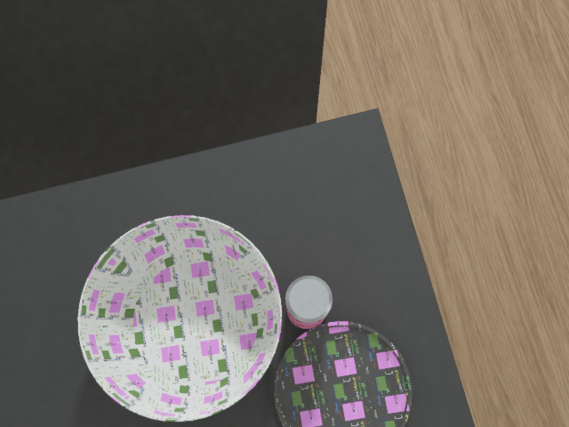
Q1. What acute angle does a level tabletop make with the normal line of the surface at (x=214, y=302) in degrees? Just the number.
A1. 90

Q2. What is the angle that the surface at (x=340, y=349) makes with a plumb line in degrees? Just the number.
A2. 90

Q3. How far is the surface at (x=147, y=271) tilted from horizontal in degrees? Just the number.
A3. 60

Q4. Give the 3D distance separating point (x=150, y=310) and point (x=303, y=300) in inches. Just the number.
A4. 9.4

